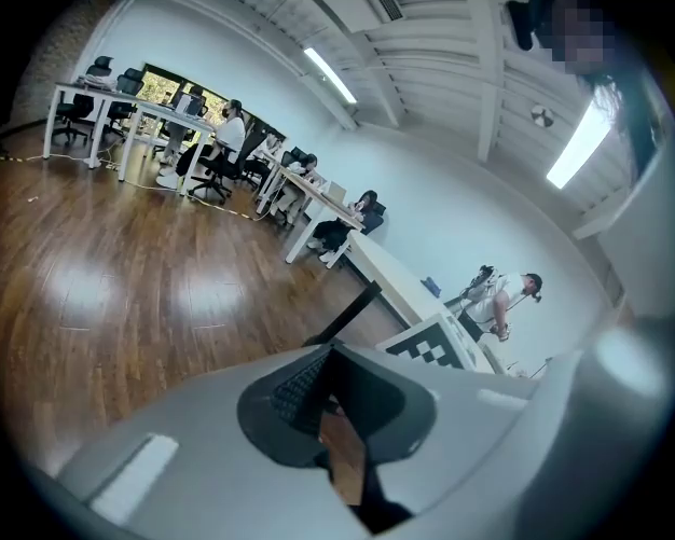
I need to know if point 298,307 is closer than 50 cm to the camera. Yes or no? no
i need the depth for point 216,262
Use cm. 91.7 cm
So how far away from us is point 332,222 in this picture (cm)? 201.1 cm
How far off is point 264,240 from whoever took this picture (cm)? 153.7 cm
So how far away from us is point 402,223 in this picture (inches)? 83.9 in
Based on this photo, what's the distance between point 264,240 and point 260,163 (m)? 1.883 m
